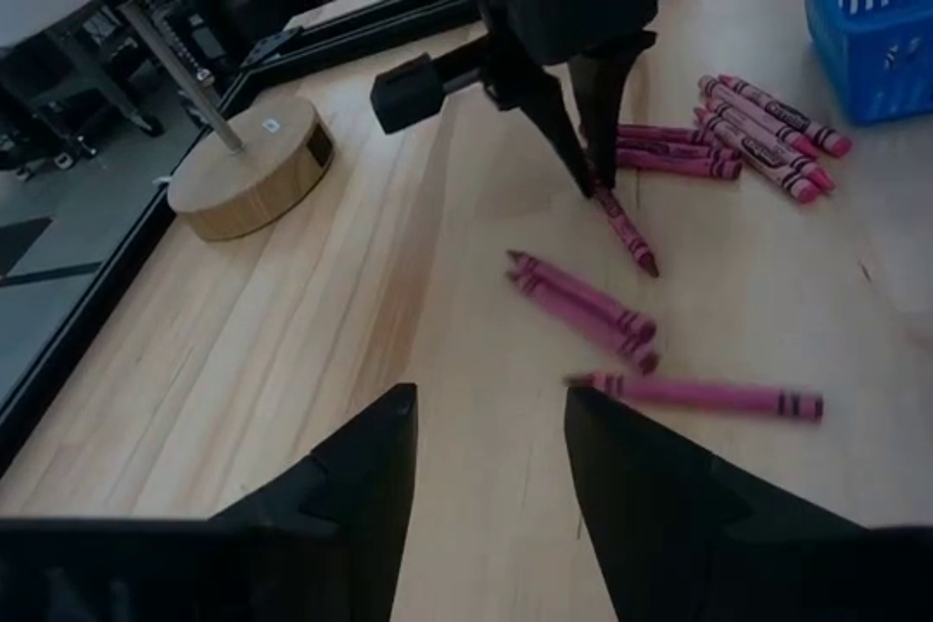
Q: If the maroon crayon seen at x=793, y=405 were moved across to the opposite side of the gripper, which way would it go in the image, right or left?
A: left
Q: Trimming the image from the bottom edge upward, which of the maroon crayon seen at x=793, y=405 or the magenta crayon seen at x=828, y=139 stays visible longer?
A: the magenta crayon
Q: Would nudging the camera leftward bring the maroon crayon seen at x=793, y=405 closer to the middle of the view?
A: no
